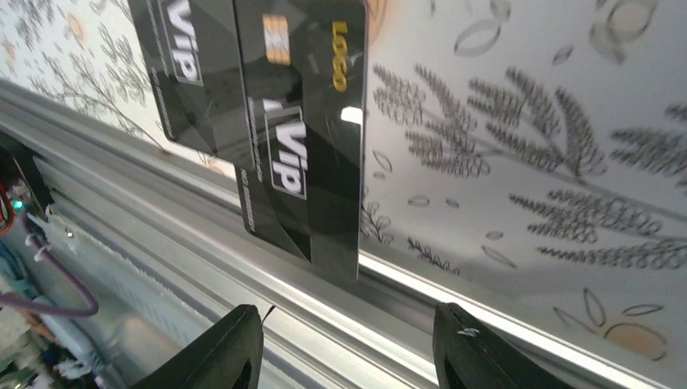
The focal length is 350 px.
How far do the arm's fingertips sit from the black VIP card seen at 301,36? (in centimetres)
About 7.7 cm
